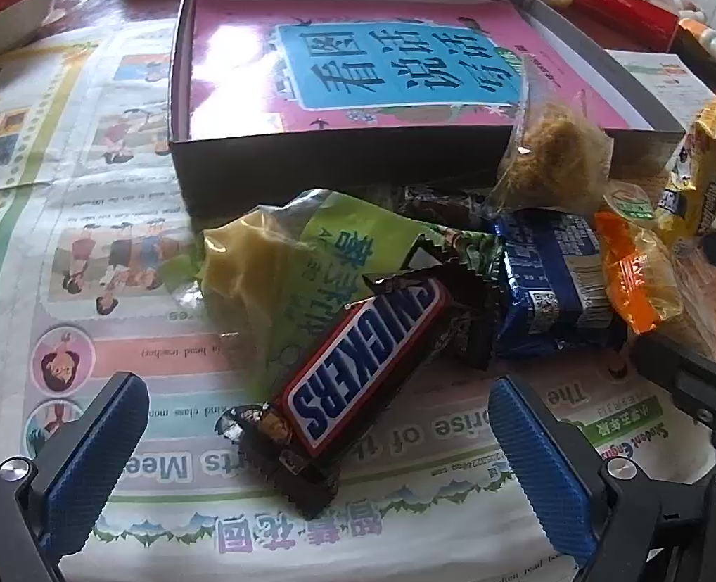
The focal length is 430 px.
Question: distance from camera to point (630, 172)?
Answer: 23.5 centimeters

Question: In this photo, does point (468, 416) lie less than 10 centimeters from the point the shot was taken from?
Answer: No

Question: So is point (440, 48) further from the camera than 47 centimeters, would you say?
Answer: No

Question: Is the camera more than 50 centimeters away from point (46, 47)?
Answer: No

